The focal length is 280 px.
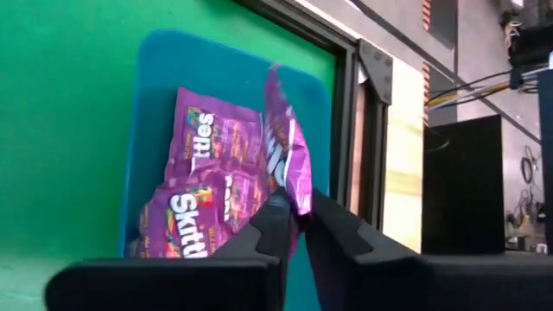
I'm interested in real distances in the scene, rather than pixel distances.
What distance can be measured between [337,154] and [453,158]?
3.051 feet

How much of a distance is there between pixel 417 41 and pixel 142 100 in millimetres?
2333

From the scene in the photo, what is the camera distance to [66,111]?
16.9 centimetres

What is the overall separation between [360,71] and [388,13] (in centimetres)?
190.2

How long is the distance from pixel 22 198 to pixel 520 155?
13.573ft

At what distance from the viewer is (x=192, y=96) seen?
207mm

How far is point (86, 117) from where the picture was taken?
0.572 ft

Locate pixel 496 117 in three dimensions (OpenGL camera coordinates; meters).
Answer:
(0.759, 0.129, -0.959)

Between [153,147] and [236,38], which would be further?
[236,38]

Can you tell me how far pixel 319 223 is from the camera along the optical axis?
0.081m

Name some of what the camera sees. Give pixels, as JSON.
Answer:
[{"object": "magenta packet", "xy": [285, 148]}]

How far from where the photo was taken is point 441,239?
93.9 centimetres

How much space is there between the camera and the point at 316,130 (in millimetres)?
209

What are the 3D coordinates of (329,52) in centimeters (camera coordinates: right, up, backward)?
(5.7, 11.0, -30.0)

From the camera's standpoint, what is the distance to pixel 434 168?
1.048m

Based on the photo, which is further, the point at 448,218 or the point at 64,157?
the point at 448,218

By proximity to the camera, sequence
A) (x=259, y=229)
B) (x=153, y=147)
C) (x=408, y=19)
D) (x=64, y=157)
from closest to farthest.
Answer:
(x=259, y=229) → (x=64, y=157) → (x=153, y=147) → (x=408, y=19)

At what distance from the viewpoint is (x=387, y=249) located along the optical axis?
6.2 cm
